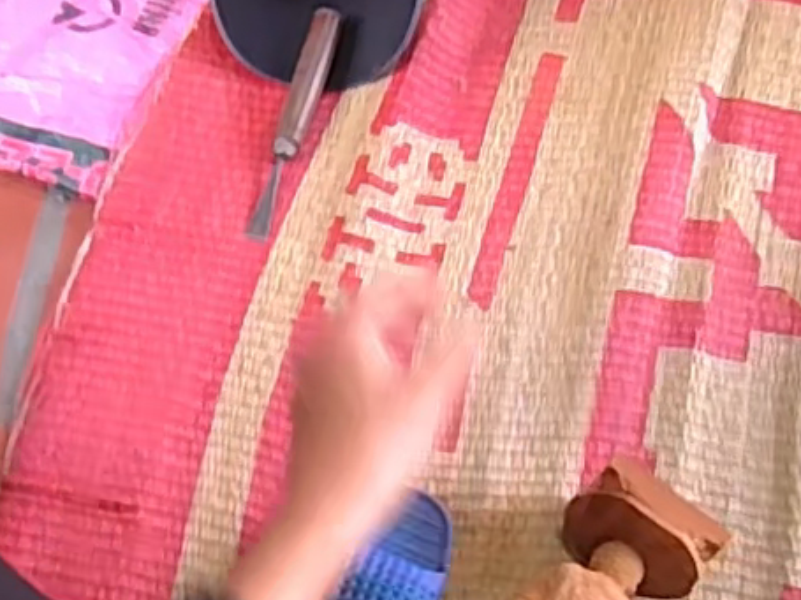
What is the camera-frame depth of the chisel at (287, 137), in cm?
70.5
